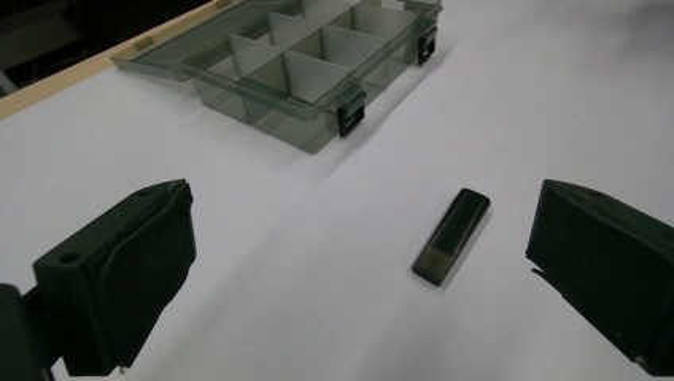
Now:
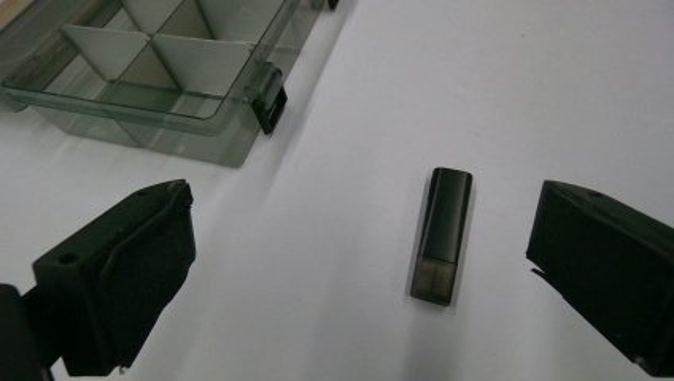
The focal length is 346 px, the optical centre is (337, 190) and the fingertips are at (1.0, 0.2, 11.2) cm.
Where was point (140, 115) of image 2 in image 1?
[263, 98]
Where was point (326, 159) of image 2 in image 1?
[379, 165]
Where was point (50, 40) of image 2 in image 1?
[218, 41]
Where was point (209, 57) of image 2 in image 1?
[317, 73]
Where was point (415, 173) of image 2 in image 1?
[445, 190]
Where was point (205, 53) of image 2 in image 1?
[316, 69]
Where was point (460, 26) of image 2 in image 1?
[520, 97]
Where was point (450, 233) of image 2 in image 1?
[459, 234]
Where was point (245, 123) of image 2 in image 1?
[328, 125]
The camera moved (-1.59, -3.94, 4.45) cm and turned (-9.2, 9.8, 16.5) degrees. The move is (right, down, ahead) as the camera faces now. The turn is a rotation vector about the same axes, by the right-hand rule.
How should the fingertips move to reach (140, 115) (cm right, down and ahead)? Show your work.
Same point in image 1: (263, 98)
Lens distortion: small
Corrected for the turn = (263, 98) rotated by (9.2, -9.8, -16.5) degrees = (158, 66)
Disparity in y = 66 - 115 = -49 px
Pixels from centre = 66 - 190 = -124 px
Depth = (focal length * move down - pixels from centre * move ahead) / disparity = (346 * (-3.94) - (-124) * 4.45) / (-49) = (-1363.24 - (-551.8)) / (-49) = -811.44 / (-49) = 16.6 cm
Right of the camera = (x - centre x) * depth / focal length = (140 - 337) * 16.6 / 346 = -9.5 cm
Down from the camera = (y - centre y) * depth / focal length = (115 - 190) * 16.6 / 346 = -3.6 cm
From the fingertips = (right, down, depth) - fingertips = (-9.5, -3.6, 16.6) - (1.0, 0.2, 11.2) = (-10.5, -3.8, 5.4) cm
Would the fingertips close on that exact spot? no
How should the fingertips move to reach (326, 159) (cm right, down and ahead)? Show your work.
Same point in image 1: (379, 165)
Lens distortion: small
Corrected for the turn = (379, 165) rotated by (9.2, -9.8, -16.5) degrees = (303, 106)
Disparity in y = 106 - 159 = -53 px
Pixels from centre = 106 - 190 = -84 px
Depth = (focal length * move down - pixels from centre * move ahead) / disparity = (346 * (-3.94) - (-84) * 4.45) / (-53) = (-1363.24 - (-373.8)) / (-53) = -989.44 / (-53) = 18.7 cm
Right of the camera = (x - centre x) * depth / focal length = (326 - 337) * 18.7 / 346 = -0.6 cm
Down from the camera = (y - centre y) * depth / focal length = (159 - 190) * 18.7 / 346 = -1.7 cm
From the fingertips = (right, down, depth) - fingertips = (-0.6, -1.7, 18.7) - (1.0, 0.2, 11.2) = (-1.6, -1.9, 7.5) cm
Would the fingertips close on that exact spot? no
